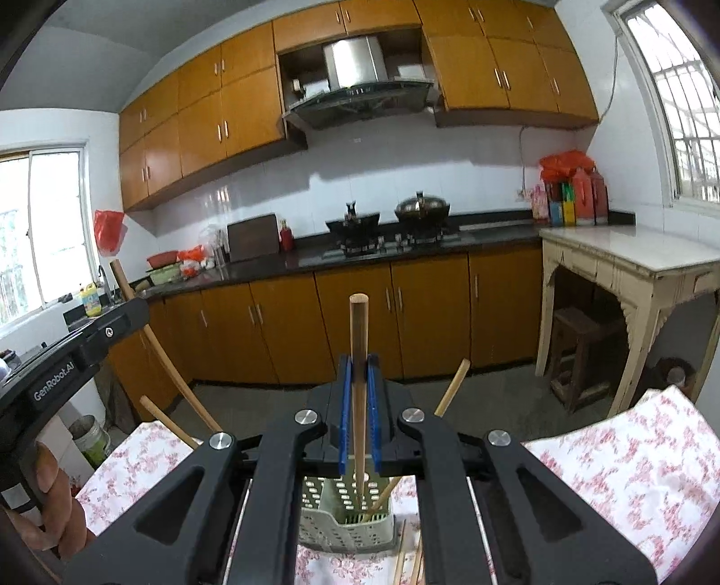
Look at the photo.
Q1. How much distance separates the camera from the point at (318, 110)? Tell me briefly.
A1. In camera coordinates, the point at (318, 110) has a depth of 132 cm.

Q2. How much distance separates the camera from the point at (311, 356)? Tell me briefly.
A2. In camera coordinates, the point at (311, 356) has a depth of 154 cm.

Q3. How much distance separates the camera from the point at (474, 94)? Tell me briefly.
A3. In camera coordinates, the point at (474, 94) has a depth of 115 cm.

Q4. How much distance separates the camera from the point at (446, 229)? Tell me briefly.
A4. In camera coordinates, the point at (446, 229) has a depth of 167 cm.

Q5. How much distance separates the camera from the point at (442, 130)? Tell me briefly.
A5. In camera coordinates, the point at (442, 130) has a depth of 157 cm.

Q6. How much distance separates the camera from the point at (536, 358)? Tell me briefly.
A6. In camera coordinates, the point at (536, 358) has a depth of 138 cm.

